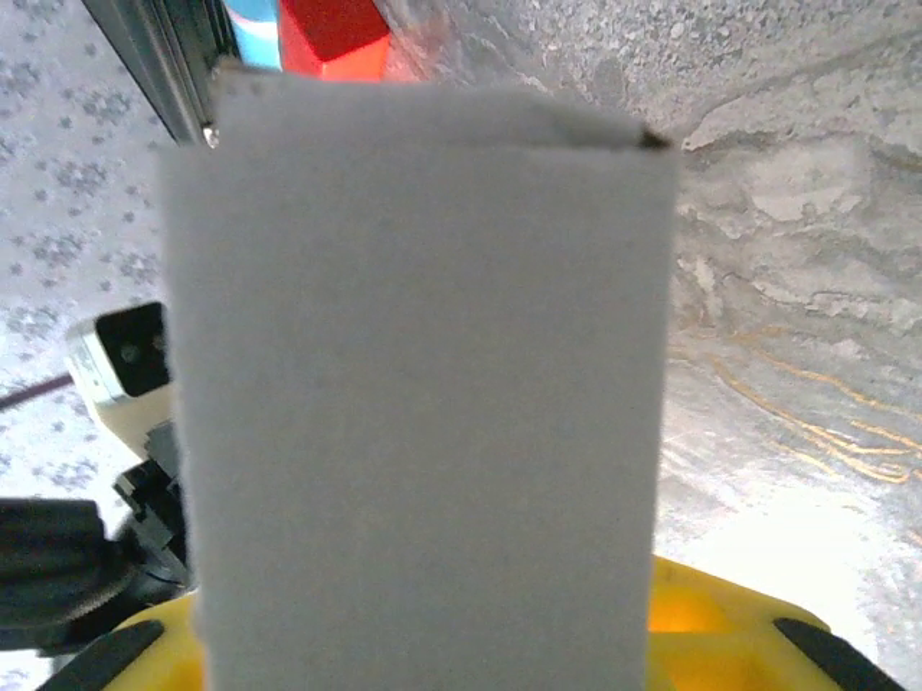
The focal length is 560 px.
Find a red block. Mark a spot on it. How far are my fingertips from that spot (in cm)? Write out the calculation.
Where the fingertips would meet: pixel (469, 559), depth ~ 9.3 cm
Red block: pixel (334, 39), depth ~ 19.7 cm
Forward = object depth - fingertip depth = 19.7 - 9.3 = 10.4 cm
Right of the fingertips ~ -4.6 cm
Down from the fingertips ~ -14.4 cm
Distance = sqrt(forward**2 + right**2 + down**2) = sqrt(10.4**2 + (-4.6)**2 + (-14.4)**2) = 18.3 cm
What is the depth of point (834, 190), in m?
0.102
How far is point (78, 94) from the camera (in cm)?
63.1
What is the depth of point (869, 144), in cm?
9.3
